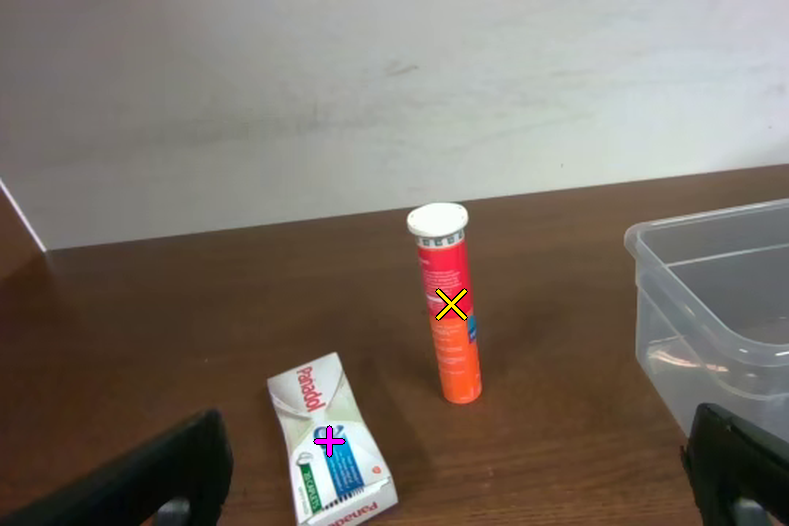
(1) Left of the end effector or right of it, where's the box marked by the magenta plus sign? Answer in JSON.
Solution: {"value": "left"}
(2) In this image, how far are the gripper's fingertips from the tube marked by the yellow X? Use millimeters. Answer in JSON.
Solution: {"value_mm": 190}
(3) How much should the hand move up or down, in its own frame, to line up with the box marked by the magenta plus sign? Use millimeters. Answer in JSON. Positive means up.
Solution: {"up_mm": -135}
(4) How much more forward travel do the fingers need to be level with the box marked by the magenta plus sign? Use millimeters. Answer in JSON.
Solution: {"value_mm": 124}
